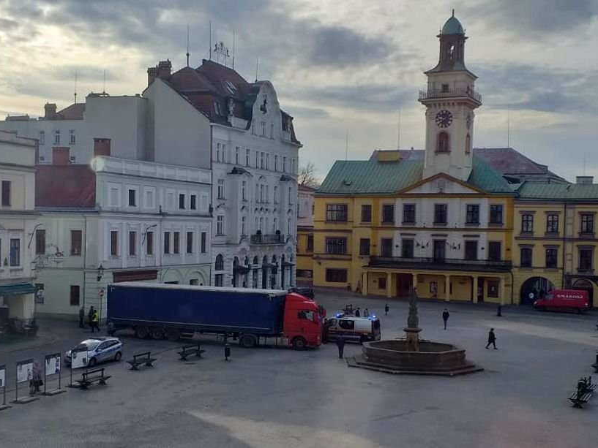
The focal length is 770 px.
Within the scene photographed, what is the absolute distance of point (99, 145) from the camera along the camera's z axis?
56899 mm

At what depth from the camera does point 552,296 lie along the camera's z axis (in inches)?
2600

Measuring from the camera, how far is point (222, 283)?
212ft

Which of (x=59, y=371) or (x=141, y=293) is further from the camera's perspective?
(x=141, y=293)

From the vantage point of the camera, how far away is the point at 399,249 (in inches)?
3011

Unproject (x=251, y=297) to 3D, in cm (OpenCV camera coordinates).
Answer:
(-265, 412, 4302)

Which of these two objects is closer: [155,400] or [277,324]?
[155,400]

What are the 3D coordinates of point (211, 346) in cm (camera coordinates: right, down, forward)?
(-491, 687, 4310)

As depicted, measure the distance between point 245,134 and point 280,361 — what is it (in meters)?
31.9

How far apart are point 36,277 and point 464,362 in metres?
25.0

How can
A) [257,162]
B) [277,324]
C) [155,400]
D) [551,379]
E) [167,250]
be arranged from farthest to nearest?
[257,162]
[167,250]
[277,324]
[551,379]
[155,400]

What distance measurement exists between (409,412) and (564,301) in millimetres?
41413

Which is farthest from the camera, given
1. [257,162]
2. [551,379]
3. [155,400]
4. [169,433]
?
[257,162]

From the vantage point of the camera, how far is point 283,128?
250 ft

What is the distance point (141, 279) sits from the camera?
2139 inches

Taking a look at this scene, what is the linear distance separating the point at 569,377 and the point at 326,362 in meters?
11.5

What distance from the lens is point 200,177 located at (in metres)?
61.0

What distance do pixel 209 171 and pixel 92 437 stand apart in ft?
130

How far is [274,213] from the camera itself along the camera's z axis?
73.4 m

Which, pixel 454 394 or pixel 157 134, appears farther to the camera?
pixel 157 134

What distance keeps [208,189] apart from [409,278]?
80.6 feet

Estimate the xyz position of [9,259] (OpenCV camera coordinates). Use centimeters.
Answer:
(-1628, 197, 4327)

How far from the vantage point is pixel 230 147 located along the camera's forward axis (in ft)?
212
